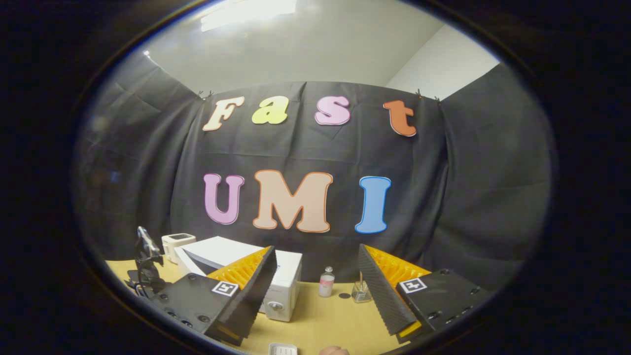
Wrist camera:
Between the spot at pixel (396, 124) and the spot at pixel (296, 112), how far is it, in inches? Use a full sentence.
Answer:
The straight-line distance between the spot at pixel (296, 112) and the spot at pixel (396, 124) is 21.6 inches.
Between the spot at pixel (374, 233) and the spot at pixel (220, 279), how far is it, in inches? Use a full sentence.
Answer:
The straight-line distance between the spot at pixel (220, 279) and the spot at pixel (374, 233) is 28.5 inches.
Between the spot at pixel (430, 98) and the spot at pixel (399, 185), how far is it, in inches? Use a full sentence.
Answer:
The straight-line distance between the spot at pixel (399, 185) and the spot at pixel (430, 98) is 28.9 inches.
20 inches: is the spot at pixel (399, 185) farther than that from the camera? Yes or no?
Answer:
Yes.
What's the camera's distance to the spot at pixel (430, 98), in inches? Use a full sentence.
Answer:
Along the camera's viewing axis, the spot at pixel (430, 98) is 27.0 inches out.
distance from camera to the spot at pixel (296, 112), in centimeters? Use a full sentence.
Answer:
The estimated depth of the spot at pixel (296, 112) from the camera is 76.9 centimeters.
